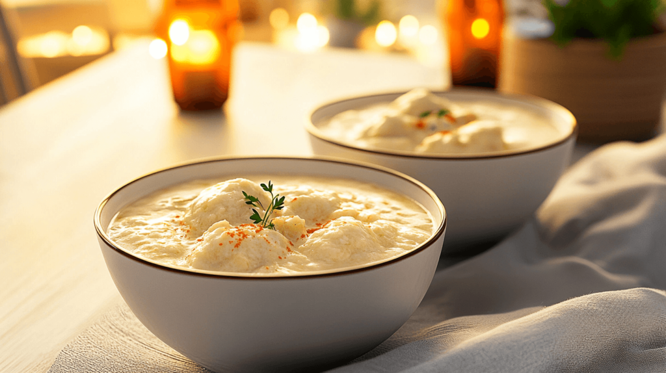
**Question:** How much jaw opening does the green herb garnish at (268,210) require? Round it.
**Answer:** 0.02 m

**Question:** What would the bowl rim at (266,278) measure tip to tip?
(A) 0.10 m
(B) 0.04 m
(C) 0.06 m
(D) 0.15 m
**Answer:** (D)

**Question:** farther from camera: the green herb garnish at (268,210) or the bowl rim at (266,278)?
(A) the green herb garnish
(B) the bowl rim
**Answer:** (A)

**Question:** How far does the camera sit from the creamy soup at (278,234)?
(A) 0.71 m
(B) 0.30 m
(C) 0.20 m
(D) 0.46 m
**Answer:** (D)

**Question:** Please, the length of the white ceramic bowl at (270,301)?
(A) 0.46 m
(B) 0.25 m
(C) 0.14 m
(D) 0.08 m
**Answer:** (C)

